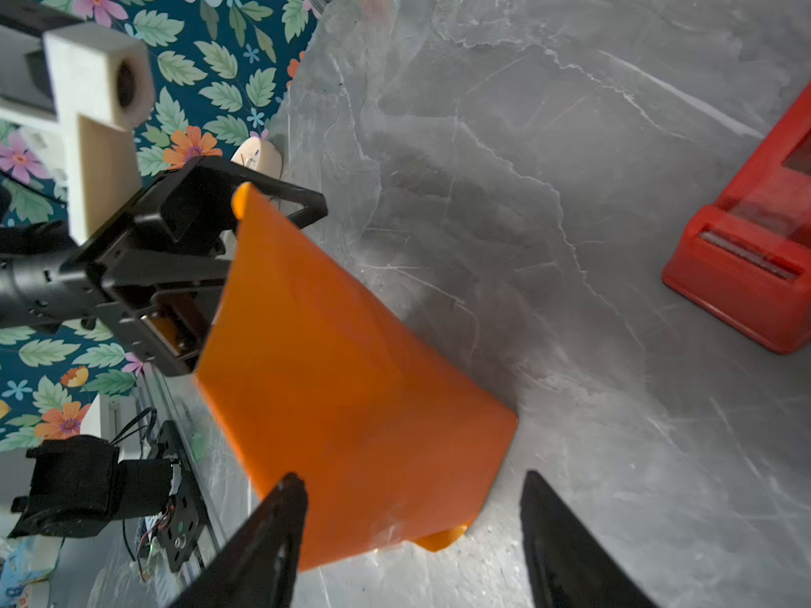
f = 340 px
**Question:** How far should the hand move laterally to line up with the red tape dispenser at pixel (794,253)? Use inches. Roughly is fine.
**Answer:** 5 inches right

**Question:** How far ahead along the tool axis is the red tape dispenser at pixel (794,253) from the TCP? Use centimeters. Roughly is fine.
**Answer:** roughly 5 centimeters

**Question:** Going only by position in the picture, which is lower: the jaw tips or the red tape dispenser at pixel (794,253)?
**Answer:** the jaw tips

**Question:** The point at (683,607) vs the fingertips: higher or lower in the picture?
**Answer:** lower

